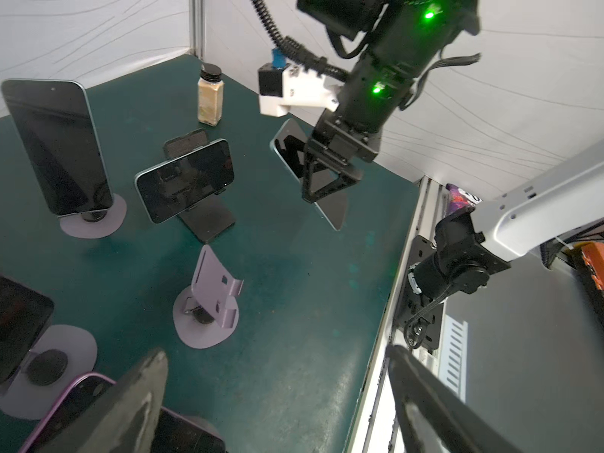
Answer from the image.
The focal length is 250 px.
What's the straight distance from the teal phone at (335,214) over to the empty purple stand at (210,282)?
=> Roughly 18.2 cm.
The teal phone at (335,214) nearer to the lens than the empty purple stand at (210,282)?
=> No.
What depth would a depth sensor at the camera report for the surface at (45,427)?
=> Roughly 13.0 cm.
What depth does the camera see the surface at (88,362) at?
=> Roughly 26.4 cm.
